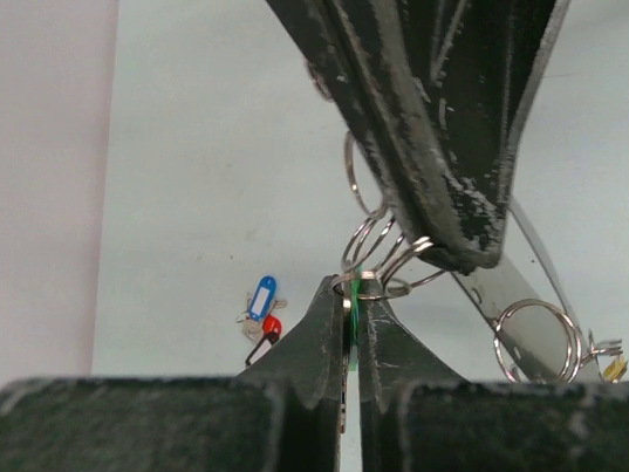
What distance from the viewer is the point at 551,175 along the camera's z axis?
15.00 inches

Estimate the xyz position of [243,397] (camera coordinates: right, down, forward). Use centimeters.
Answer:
(-0.5, 1.1, 3.5)

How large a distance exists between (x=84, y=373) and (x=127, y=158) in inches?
11.55

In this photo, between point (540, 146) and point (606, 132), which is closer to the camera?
point (606, 132)

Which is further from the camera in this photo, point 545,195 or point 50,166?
point 50,166

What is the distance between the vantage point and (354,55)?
0.093m

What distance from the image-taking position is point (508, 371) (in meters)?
0.387

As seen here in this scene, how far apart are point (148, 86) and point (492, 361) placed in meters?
0.551

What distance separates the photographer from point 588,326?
1.174 feet

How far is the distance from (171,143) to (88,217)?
16.8 cm

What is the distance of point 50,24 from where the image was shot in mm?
668

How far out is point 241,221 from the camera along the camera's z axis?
1.866 ft

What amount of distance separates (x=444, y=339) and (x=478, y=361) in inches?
1.31

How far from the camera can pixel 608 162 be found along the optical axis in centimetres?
35.8

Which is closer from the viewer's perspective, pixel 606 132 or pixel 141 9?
pixel 606 132

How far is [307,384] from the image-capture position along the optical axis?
0.248ft

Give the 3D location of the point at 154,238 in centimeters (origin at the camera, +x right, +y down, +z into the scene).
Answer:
(-19.9, 0.3, 65.2)
